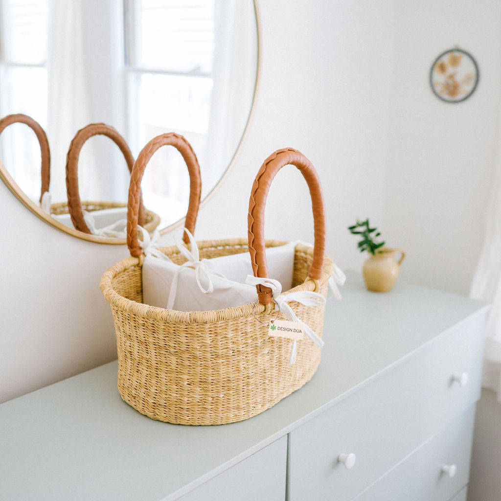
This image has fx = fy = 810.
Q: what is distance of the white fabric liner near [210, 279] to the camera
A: Seen from the camera, the white fabric liner near [210, 279] lies at a depth of 144.1 cm.
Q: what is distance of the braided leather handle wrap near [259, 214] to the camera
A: Seen from the camera, the braided leather handle wrap near [259, 214] lies at a depth of 133.0 cm.
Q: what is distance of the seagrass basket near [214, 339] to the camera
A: Seen from the camera, the seagrass basket near [214, 339] lies at a depth of 133.7 cm.
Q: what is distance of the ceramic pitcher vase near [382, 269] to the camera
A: Seen from the camera, the ceramic pitcher vase near [382, 269] lies at a depth of 194.8 cm.
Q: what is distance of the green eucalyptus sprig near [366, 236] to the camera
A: Seen from the camera, the green eucalyptus sprig near [366, 236] lies at a depth of 198.5 cm.
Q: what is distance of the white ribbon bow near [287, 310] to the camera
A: Seen from the camera, the white ribbon bow near [287, 310] lies at a depth of 135.9 cm.
